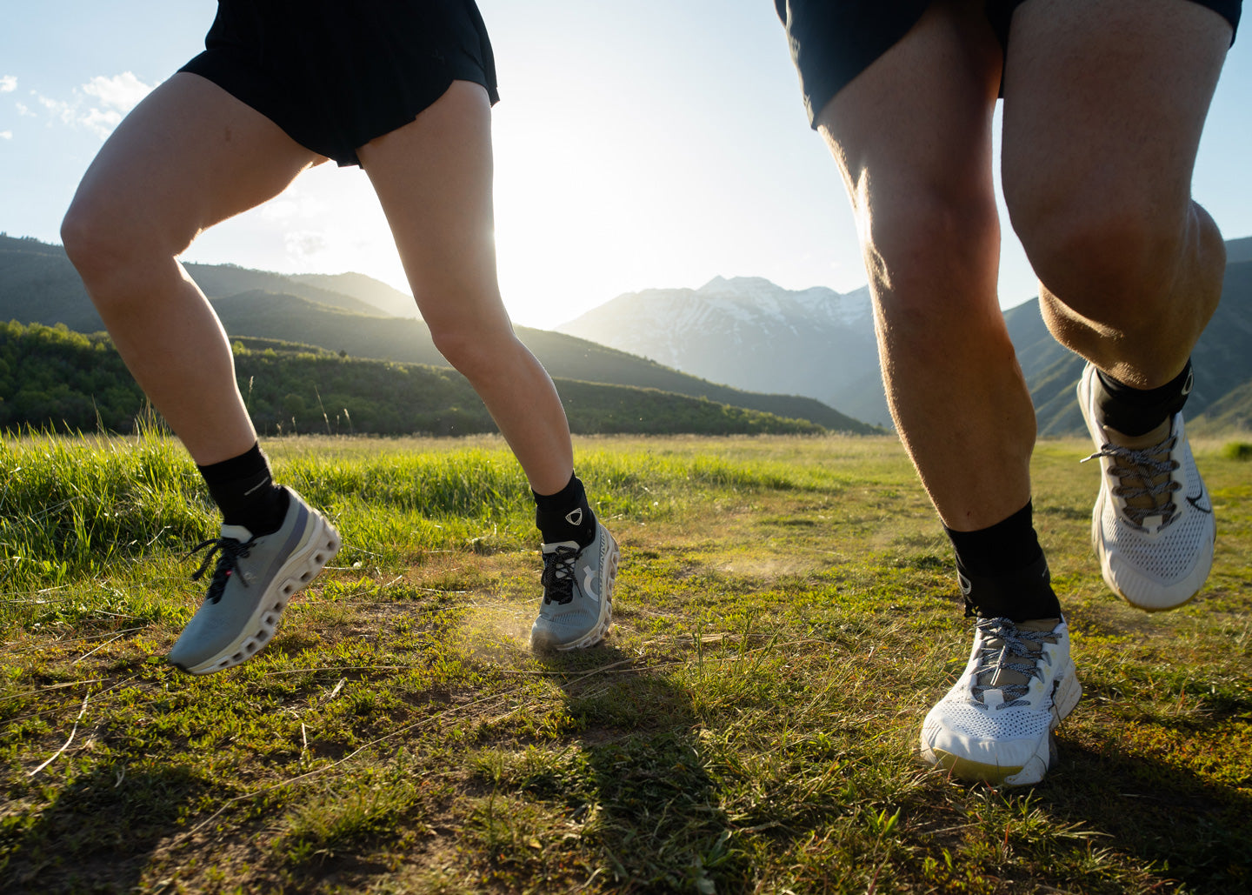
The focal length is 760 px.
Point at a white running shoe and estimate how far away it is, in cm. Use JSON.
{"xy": [1148, 510], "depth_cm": 74.0}
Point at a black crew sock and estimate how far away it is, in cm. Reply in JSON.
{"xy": [1006, 570], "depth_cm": 64.4}
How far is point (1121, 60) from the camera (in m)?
0.53
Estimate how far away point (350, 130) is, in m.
0.75
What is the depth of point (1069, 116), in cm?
54.2
